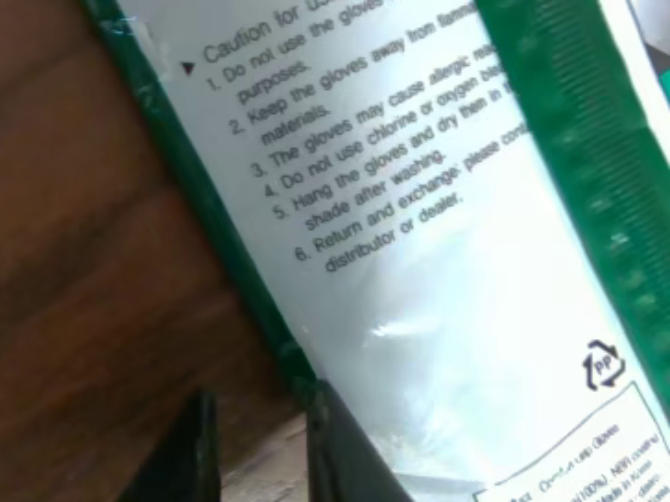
I need the distance from the fingertips to the packet.
[A] 1.2 cm
[B] 2.6 cm
[C] 5.6 cm
C
